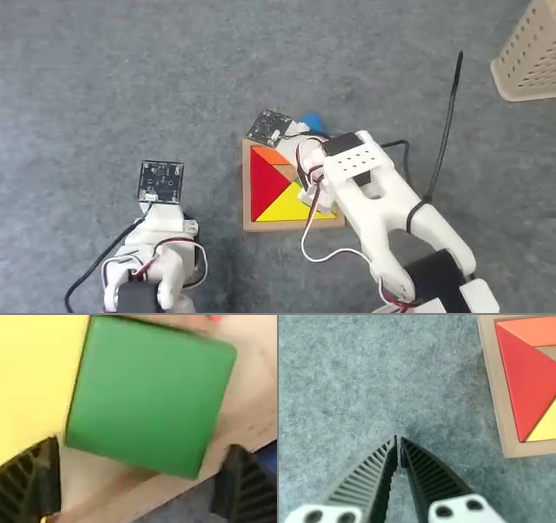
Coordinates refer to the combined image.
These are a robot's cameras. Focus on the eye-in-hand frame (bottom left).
**Question:** Distance of the surface at 21,481 from the lens? Round it. Write numbers in words.
**Answer:** eleven centimetres

**Question:** What's the depth to the green square at pixel 148,395? Round it. Write numbers in words.
**Answer:** twelve centimetres

**Question:** Please estimate how far the surface at 241,461 lies from the surface at 21,481. Round it. Write numbers in words.
**Answer:** five centimetres

**Question:** If you measured straight from the green square at pixel 148,395 to the surface at 120,474 with a ruler, what would you get? Round it. Write numbers in words.
**Answer:** three centimetres

**Question:** Say the depth of the surface at 241,461. Round it. Write numbers in words.
**Answer:** twelve centimetres

**Question:** What is the distance between the camera and the surface at 267,421? Round it. Write numbers in words.
**Answer:** thirteen centimetres

**Question:** So how far away from us is the surface at 167,393 in this picture? Round it. Write numbers in words.
**Answer:** twelve centimetres

**Question:** The surface at 223,451 is how far from the camera? Round it. Write numbers in words.
**Answer:** thirteen centimetres

